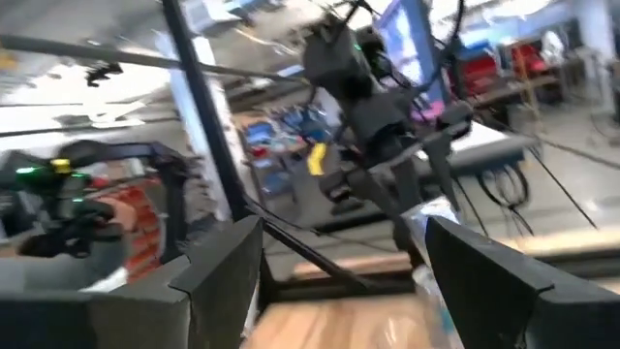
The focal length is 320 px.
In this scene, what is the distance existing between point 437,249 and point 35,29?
402.8cm

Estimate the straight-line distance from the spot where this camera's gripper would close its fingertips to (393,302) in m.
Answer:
0.57

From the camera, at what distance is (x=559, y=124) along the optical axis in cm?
407.7

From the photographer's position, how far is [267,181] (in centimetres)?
443.8

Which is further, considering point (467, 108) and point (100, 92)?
point (100, 92)

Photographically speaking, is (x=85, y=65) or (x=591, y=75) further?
(x=591, y=75)

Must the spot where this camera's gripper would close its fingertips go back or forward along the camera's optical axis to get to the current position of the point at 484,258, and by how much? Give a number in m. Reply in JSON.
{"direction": "back", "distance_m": 0.033}

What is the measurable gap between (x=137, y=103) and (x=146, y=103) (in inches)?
4.81

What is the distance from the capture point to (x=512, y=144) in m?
1.02

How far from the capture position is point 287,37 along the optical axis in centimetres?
424.9

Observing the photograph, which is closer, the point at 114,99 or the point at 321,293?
the point at 321,293

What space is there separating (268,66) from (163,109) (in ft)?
5.17

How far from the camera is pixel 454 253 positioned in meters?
0.09

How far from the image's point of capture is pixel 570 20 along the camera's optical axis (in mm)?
3764

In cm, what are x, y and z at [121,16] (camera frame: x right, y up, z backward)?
(-191.1, 157.5, -309.0)

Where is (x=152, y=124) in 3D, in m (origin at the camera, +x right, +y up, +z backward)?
(-2.224, 0.709, -4.307)

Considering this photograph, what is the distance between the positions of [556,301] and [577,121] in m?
5.22

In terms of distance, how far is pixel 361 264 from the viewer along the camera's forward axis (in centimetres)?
76.1

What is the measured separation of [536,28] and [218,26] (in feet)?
12.24

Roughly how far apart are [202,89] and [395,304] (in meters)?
0.57

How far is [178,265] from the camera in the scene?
70 millimetres

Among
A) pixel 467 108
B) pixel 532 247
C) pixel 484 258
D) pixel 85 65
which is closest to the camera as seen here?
pixel 484 258

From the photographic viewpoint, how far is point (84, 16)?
2.94m

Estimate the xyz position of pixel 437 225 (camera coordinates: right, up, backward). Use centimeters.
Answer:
(4.0, -1.6, -10.2)

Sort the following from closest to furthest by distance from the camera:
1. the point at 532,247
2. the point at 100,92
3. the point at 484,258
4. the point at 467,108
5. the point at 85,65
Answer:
the point at 484,258, the point at 467,108, the point at 532,247, the point at 85,65, the point at 100,92

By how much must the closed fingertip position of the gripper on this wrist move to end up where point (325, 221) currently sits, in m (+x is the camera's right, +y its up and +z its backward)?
(0.022, -0.125, -0.894)

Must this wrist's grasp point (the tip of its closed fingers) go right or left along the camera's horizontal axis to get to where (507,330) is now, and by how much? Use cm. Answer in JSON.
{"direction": "right", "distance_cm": 3.2}
